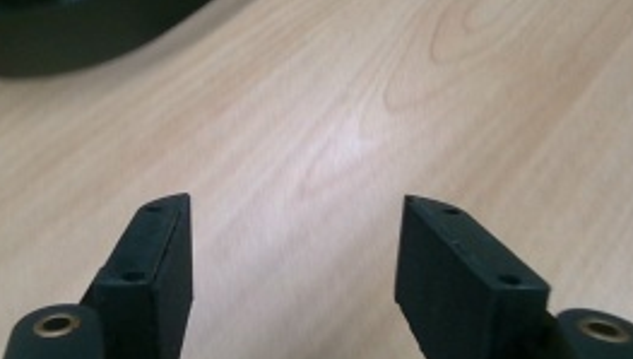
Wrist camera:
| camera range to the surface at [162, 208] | 9.4 cm |
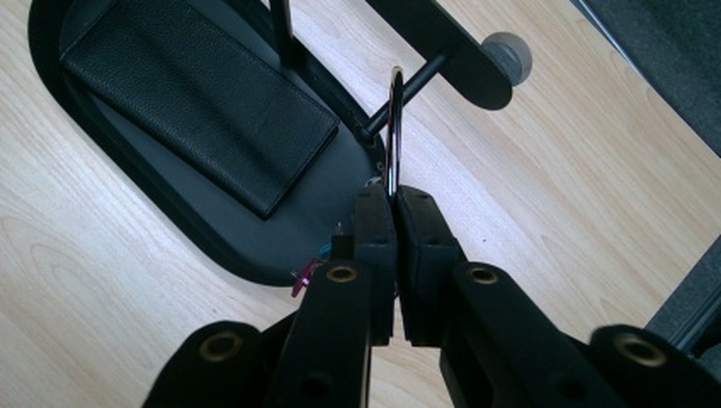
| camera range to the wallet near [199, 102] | 27.2 cm |
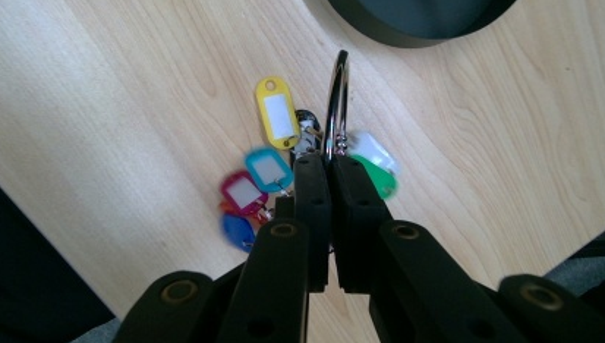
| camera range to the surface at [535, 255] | 28.7 cm |
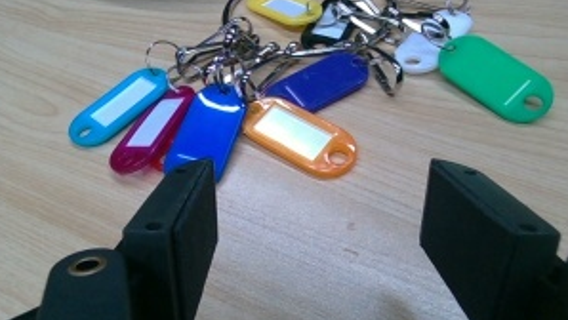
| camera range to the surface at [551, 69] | 17.7 cm |
